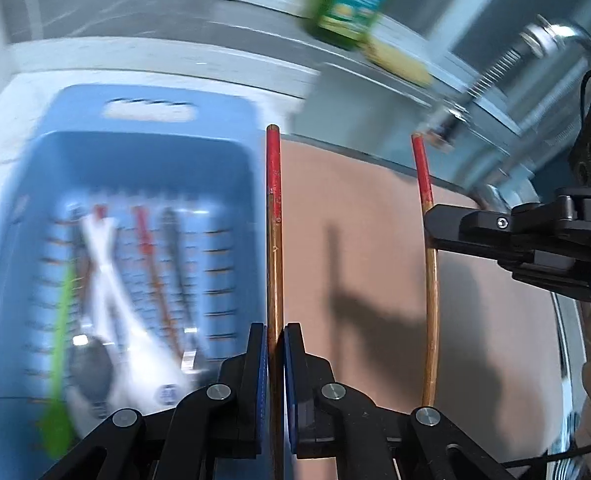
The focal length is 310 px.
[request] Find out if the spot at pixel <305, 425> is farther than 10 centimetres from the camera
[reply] Nope
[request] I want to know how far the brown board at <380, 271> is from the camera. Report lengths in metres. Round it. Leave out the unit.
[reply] 0.27
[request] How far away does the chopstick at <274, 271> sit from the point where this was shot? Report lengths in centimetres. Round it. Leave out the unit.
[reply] 13
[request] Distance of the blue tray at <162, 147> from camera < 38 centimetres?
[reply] Yep
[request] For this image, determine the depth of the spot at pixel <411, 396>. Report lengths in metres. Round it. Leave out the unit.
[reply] 0.22
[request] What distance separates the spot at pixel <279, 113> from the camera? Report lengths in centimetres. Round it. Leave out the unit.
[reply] 38
